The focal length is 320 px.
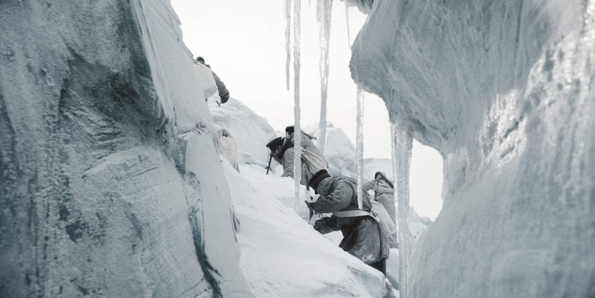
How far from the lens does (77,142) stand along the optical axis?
0.87 metres

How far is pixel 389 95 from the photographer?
6.20 feet

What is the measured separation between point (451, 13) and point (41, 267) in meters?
1.43

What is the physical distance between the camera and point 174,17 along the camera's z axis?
73.2 inches

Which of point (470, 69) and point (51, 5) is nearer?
point (51, 5)

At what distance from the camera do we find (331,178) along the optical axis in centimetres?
425

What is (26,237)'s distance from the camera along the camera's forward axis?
2.42ft

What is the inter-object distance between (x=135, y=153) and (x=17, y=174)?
326 mm

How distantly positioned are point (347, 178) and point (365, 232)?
2.34ft

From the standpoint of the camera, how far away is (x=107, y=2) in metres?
0.98

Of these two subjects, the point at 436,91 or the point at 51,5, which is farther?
the point at 436,91

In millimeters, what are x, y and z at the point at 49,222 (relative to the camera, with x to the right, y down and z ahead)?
(-606, 179, 778)

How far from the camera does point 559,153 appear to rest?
63cm

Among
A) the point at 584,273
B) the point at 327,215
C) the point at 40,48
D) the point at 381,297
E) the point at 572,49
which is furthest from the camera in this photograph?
the point at 327,215

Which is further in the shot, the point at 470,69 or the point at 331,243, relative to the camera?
the point at 331,243

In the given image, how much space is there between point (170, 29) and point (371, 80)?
116cm

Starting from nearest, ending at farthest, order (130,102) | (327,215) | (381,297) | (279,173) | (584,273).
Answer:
1. (584,273)
2. (130,102)
3. (381,297)
4. (327,215)
5. (279,173)

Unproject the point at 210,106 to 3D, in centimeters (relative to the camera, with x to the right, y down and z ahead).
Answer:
(-392, -194, 1439)

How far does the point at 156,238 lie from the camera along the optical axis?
1030mm

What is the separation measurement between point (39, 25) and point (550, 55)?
124 cm

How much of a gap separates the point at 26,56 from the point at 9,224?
408 millimetres

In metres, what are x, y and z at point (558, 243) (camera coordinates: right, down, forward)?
(0.49, 0.18, 0.59)

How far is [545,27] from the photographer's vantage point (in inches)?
28.8
